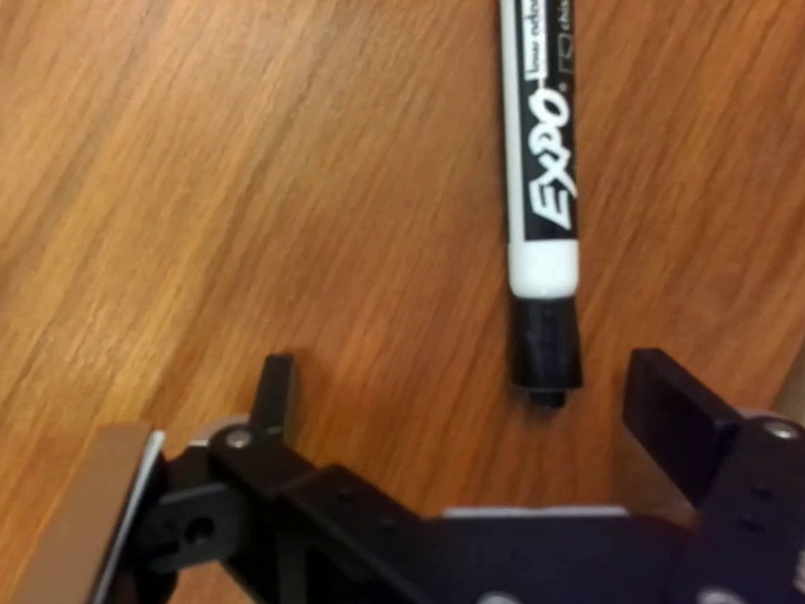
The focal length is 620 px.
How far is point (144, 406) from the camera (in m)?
0.160
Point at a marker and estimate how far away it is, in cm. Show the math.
Location: (553, 267)
Edge pixels: (506, 204), (576, 202)
Span in pixels = sqrt((576 - 506)^2 + (204 - 202)^2) = 70 px
True span: about 1.7 cm
Distance from the camera = focal length * true span / span in pixels = 620 * 1.7 / 70 = 15.1 cm
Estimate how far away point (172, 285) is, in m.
0.159
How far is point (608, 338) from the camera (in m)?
0.165
